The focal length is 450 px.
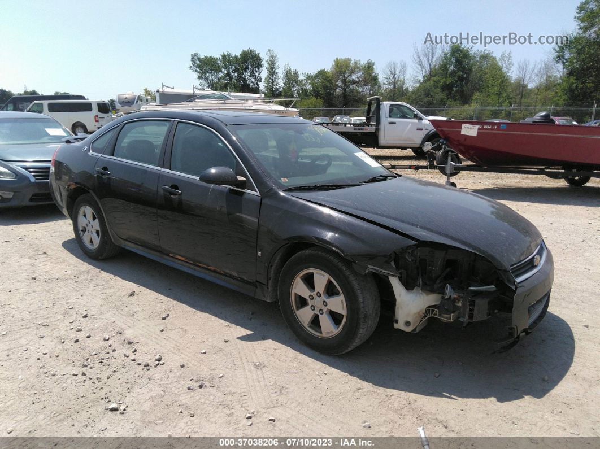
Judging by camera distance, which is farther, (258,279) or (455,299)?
(258,279)

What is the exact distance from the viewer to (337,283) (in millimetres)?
3051

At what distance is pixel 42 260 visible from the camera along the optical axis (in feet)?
17.5

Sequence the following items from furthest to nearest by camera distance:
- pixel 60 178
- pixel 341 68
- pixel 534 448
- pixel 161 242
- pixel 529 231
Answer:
pixel 341 68
pixel 60 178
pixel 161 242
pixel 529 231
pixel 534 448

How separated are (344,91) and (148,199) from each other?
67.8 meters

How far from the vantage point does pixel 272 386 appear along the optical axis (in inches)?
116

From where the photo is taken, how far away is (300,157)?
158 inches

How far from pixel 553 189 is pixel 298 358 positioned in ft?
32.5

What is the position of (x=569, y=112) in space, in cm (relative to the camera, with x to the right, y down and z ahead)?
(1780, -743, 2944)

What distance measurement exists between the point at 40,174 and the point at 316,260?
6.13 meters

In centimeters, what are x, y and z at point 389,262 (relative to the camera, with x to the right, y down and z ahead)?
(58, 25, 288)

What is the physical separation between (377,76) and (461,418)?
234ft

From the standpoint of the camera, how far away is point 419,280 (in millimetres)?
2963

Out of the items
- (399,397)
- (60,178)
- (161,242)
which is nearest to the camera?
(399,397)

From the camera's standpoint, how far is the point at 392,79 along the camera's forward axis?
6469cm

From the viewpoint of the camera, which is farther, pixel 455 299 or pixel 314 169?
pixel 314 169

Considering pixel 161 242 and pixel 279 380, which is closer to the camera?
pixel 279 380

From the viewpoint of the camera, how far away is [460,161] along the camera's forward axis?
12383mm

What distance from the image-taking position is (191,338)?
3543mm

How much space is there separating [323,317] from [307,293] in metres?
0.20

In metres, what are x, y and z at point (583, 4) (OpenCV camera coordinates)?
(25.09, -19.47, 39.34)

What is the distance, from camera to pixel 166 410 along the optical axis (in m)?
2.69

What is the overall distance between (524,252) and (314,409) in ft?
5.94
